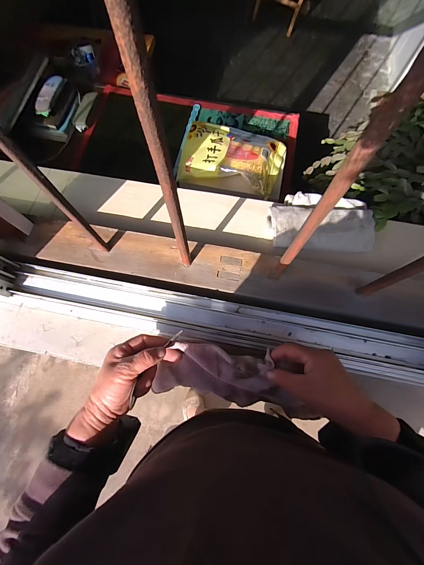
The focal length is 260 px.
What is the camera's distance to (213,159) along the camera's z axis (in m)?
0.729

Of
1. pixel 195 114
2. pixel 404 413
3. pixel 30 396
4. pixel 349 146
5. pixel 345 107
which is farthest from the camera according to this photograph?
pixel 345 107

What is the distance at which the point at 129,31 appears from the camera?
13.3 centimetres

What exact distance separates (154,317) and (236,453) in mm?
272

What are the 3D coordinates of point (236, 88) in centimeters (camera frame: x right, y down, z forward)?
(17.0, -133.0, 180.2)

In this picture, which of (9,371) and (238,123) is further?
(9,371)

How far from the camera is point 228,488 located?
199mm

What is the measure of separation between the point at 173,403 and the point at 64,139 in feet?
3.827

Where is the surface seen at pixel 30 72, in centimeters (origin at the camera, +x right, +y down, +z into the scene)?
(-61.2, -71.0, 88.8)

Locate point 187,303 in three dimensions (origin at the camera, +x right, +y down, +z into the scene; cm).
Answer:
(-4.3, 3.7, 46.9)

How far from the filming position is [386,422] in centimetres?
27.6

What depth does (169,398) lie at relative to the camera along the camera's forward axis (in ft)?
3.999

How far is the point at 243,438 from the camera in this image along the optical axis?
0.954 feet

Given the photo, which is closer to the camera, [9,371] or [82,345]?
[82,345]

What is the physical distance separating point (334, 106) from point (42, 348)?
2.155 meters

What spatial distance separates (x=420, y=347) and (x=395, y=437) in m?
0.246

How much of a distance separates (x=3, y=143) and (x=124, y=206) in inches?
12.40

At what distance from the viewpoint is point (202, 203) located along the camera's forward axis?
1.779ft

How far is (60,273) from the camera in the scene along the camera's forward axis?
48.0 cm

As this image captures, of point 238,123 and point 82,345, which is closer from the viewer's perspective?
point 82,345

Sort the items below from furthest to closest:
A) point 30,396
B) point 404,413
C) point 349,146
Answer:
1. point 30,396
2. point 349,146
3. point 404,413

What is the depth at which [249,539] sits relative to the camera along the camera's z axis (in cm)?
16.8

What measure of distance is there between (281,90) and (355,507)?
218.3cm
